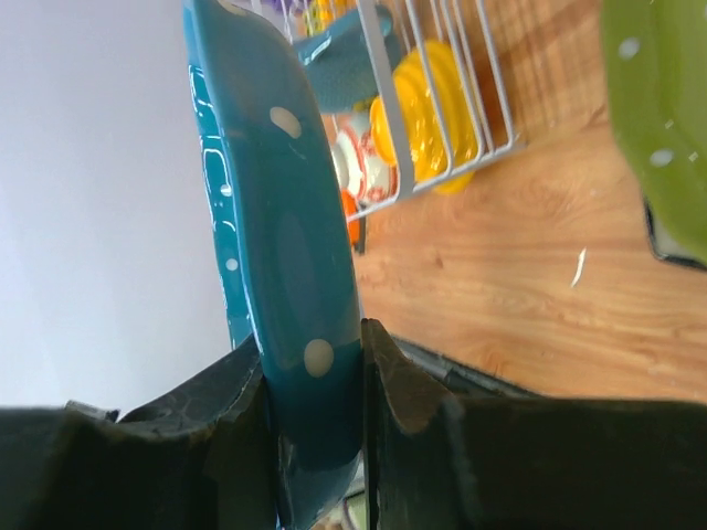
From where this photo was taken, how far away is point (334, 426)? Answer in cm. 10.5 cm
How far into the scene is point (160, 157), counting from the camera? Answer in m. 0.805 m
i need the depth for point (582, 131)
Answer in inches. 11.5 in
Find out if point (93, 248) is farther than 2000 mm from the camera no
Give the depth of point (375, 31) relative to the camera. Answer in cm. 27.8 cm
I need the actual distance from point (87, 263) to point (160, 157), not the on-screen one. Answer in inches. 8.5 in
